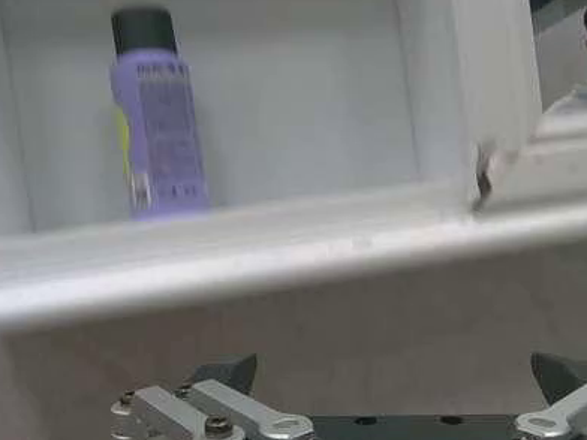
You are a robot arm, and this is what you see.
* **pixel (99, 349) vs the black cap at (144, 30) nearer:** the black cap at (144, 30)
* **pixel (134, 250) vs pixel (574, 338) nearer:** pixel (134, 250)
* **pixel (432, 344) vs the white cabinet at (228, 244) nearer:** the white cabinet at (228, 244)
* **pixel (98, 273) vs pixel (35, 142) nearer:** pixel (98, 273)
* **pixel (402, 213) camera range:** 32.0 centimeters
